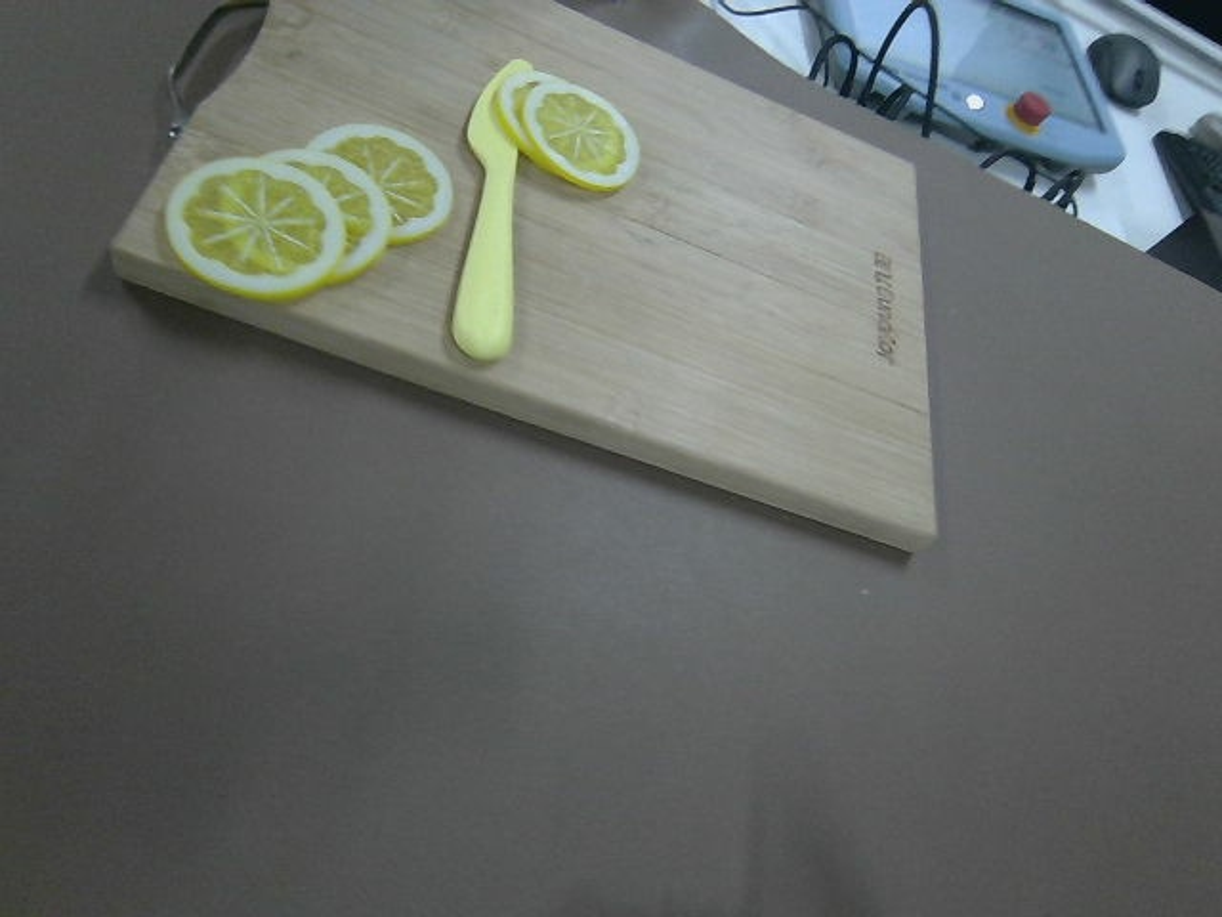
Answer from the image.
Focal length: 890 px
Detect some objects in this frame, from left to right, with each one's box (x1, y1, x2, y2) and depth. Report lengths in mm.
wooden cutting board: [113, 0, 936, 550], 392 mm
yellow lemon slice: [164, 157, 346, 300], 310 mm
yellow lemon slice: [262, 149, 391, 283], 330 mm
yellow lemon slice: [307, 124, 453, 245], 352 mm
yellow knife: [451, 59, 533, 361], 326 mm
yellow lemon slice: [495, 71, 558, 157], 386 mm
yellow lemon slice: [519, 80, 640, 191], 391 mm
black computer mouse: [1088, 32, 1161, 109], 931 mm
black keyboard: [1153, 132, 1222, 216], 883 mm

